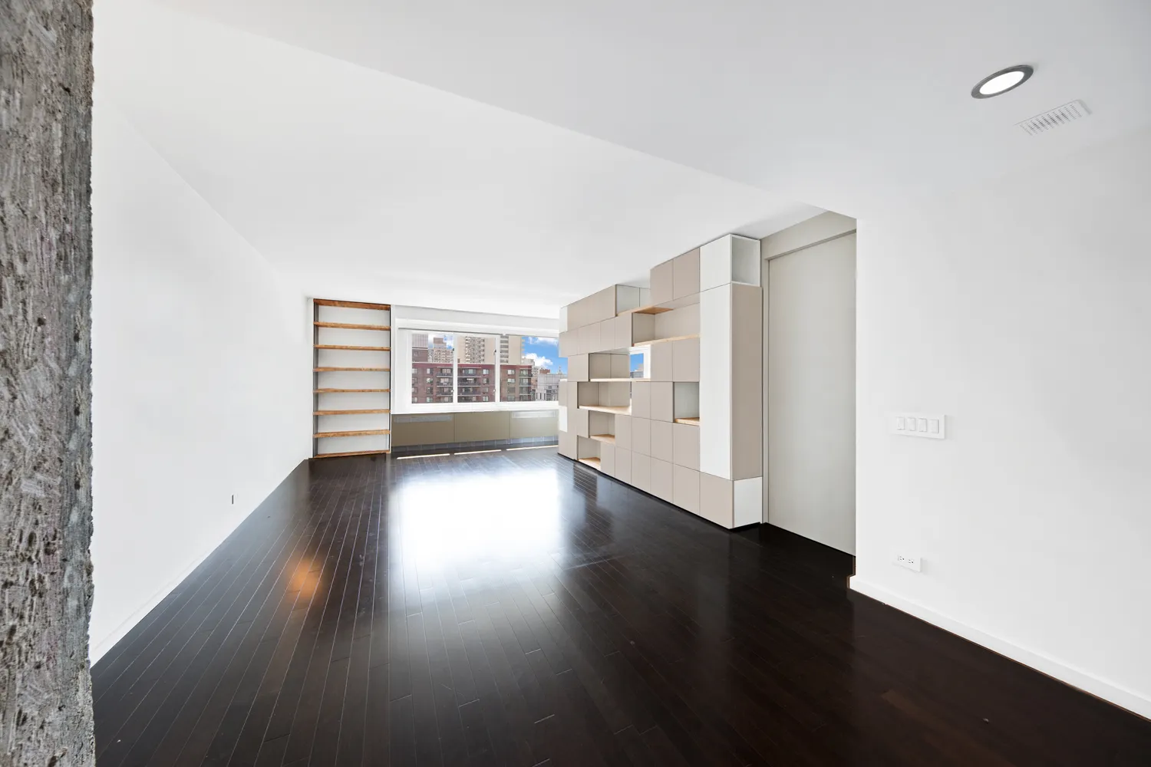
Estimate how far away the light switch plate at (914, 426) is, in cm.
230.7
